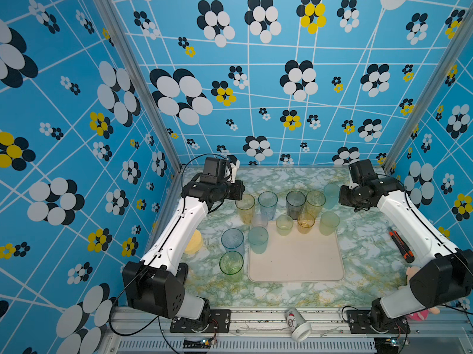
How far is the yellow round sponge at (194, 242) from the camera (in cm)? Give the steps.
Opposite edges: (188, 254), (200, 231)
Actual size ≈ 10.3 cm
Apparent size = √((200 − 188)² + (254 − 231)²) = 26 px
Focal length ≈ 220 px
Distance from the camera = focal length × actual size ÷ apparent size = 220 × 10.3 ÷ 26 = 87.2 cm
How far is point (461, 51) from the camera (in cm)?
78.0
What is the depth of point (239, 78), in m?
0.902
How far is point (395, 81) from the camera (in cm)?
90.3
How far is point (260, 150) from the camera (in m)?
1.194
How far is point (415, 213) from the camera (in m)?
0.502
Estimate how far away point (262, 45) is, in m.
0.814
